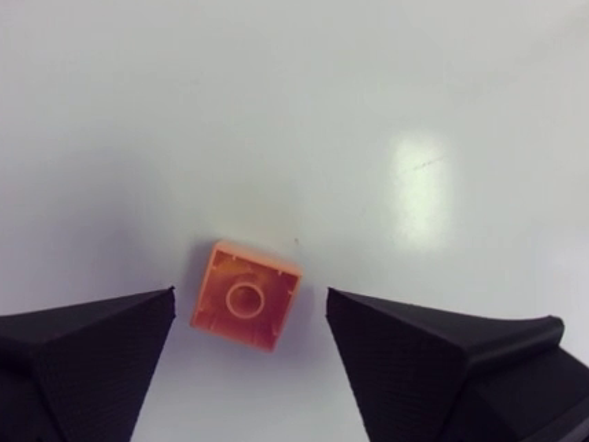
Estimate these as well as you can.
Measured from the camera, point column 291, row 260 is 5 inches away.
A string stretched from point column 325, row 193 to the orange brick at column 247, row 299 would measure 2 inches.
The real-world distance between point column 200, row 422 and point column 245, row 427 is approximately 1 inch.
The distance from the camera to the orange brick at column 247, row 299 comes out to 4 inches.
